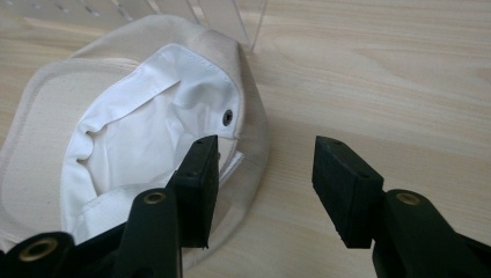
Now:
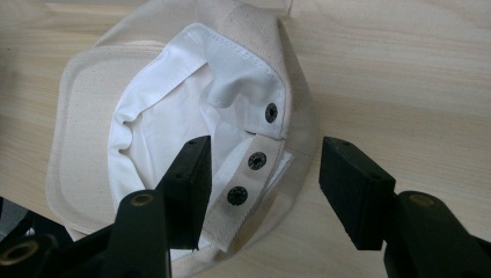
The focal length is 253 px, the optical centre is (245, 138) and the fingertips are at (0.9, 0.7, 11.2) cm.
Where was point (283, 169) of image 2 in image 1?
[234, 165]
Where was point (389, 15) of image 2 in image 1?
[331, 59]
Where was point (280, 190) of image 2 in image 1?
[234, 198]
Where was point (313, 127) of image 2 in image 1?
[265, 142]
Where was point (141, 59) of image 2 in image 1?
[114, 74]
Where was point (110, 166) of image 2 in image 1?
[64, 176]
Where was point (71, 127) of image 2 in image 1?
[26, 135]
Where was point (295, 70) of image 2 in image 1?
[252, 88]
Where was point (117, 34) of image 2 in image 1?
[94, 49]
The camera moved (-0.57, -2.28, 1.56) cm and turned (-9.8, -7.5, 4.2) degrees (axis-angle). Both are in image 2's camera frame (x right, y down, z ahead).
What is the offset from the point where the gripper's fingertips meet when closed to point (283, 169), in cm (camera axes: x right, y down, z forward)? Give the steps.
In image 1: (234, 165)
Lens distortion: small
With the camera's turn undone = (234, 165) rotated by (9.8, 7.5, -4.2) degrees = (268, 121)
Parallax in y = 121 − 169 = -48 px
Pixels from centre = 121 − 138 = -17 px
Depth = (focal length × move down − pixels from centre × move ahead) / parallax = (253 × (-2.28) − (-17) × 1.56) / (-48) = (-576.84 − (-26.52)) / (-48) = -550.32 / (-48) = 11.5 cm
Right of the camera = (x − centre x) × depth / focal length = (283 − 245) × 11.5 / 253 = 1.7 cm
Down from the camera = (y − centre y) × depth / focal length = (169 − 138) × 11.5 / 253 = 1.4 cm
From the fingertips = (right, down, depth) − fingertips = (1.7, 1.4, 11.5) − (0.9, 0.7, 11.2) = (0.8, 0.7, 0.3) cm
Between the fingers? yes
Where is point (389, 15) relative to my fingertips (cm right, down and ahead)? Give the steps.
In image 1: (331, 59)
Lens distortion: small
With the camera's turn undone = (331, 59) rotated by (9.8, 7.5, -4.2) degrees = (370, -6)
Parallax in y = -6 − 15 = -21 px
Pixels from centre = -6 − 138 = -144 px
Depth = (focal length × move down − pixels from centre × move ahead) / parallax = (253 × (-2.28) − (-144) × 1.56) / (-21) = (-576.84 − (-224.64)) / (-21) = -352.2 / (-21) = 16.8 cm
Right of the camera ≈ 9.7 cm
Down from the camera ≈ -8.3 cm
From the fingertips = (right, down, depth) − fingertips = (9.7, -8.3, 16.8) − (0.9, 0.7, 11.2) = (8.8, -9.0, 5.6) cm
Between the fingers? no
